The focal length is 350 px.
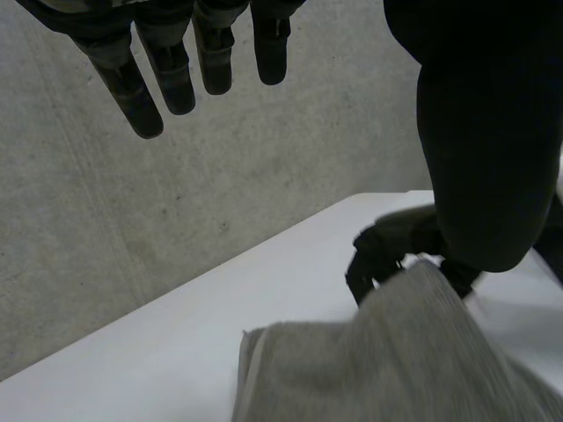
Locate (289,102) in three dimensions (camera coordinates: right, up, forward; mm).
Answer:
(19, 278, 858)

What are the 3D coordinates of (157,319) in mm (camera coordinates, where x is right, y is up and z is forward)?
(-211, -178, 578)

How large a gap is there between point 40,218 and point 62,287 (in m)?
0.12

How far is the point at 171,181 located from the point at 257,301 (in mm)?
303

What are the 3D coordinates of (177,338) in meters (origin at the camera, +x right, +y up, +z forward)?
(-0.153, -0.181, 0.502)

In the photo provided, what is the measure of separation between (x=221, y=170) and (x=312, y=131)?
0.29 m

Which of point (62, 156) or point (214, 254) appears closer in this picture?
point (62, 156)

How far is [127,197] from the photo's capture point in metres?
0.63

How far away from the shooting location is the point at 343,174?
0.99 meters

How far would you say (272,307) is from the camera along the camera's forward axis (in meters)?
0.51

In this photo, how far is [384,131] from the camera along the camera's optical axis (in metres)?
1.11

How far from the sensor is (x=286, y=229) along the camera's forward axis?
868mm

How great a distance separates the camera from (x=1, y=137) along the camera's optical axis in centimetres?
51.1

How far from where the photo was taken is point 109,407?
0.39 meters

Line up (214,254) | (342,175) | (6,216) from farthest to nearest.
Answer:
1. (342,175)
2. (214,254)
3. (6,216)

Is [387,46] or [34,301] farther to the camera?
[387,46]

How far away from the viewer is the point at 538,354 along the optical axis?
307mm

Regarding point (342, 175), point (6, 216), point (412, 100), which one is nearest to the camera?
point (6, 216)

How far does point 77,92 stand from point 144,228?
256 mm

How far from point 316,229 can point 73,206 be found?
487mm

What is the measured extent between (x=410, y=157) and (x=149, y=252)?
934mm

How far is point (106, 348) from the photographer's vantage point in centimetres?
53.2

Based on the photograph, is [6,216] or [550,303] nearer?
[550,303]
